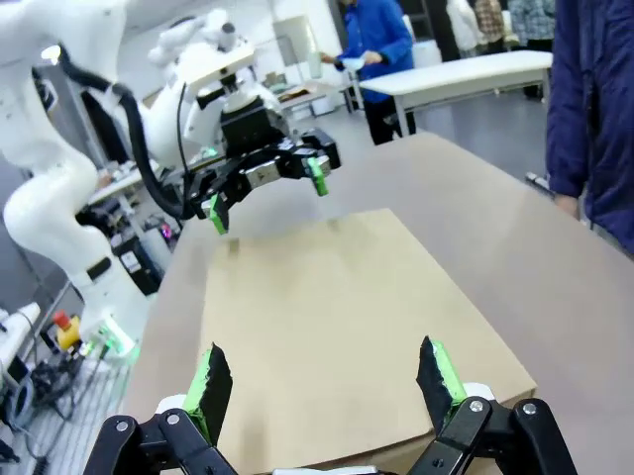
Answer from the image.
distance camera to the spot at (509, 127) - 304.2 cm
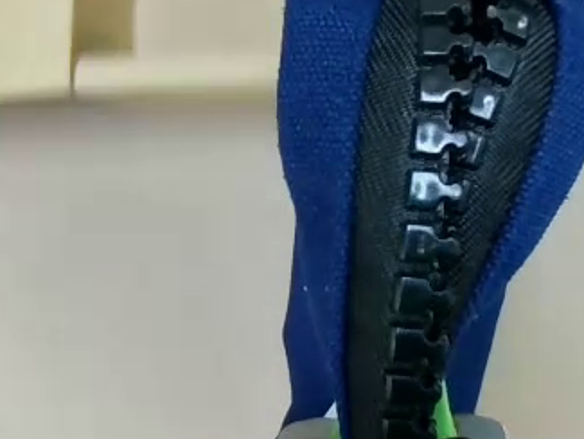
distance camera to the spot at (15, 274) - 44.9 cm
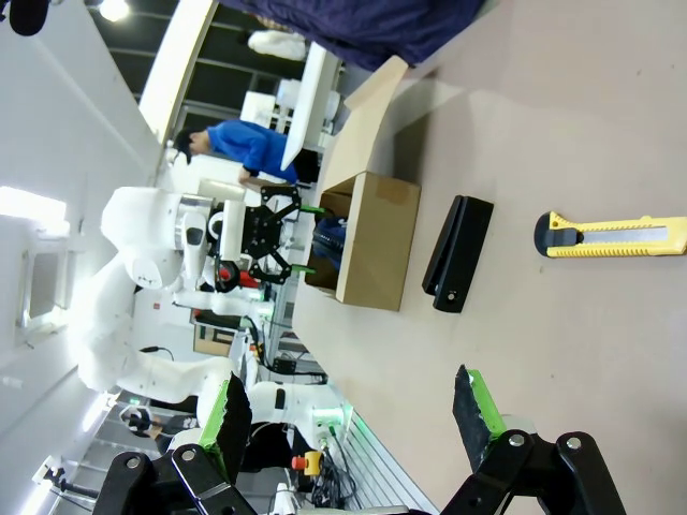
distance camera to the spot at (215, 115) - 587.7 cm
